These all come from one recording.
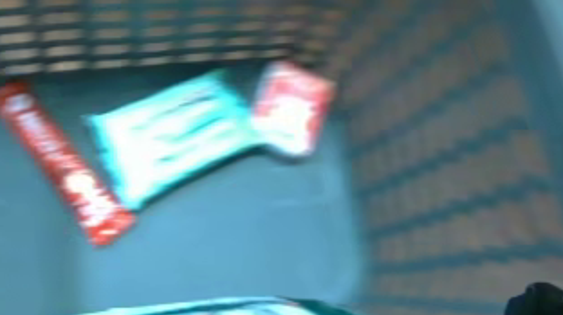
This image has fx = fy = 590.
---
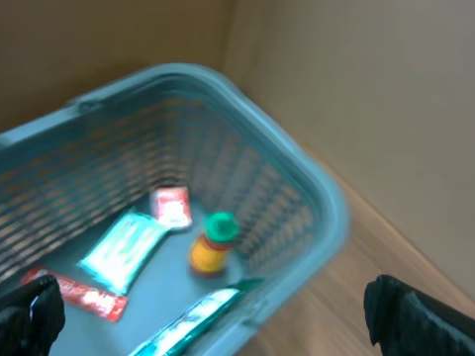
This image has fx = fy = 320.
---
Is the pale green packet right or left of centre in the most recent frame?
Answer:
Left
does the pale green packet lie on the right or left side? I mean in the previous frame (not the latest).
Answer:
Left
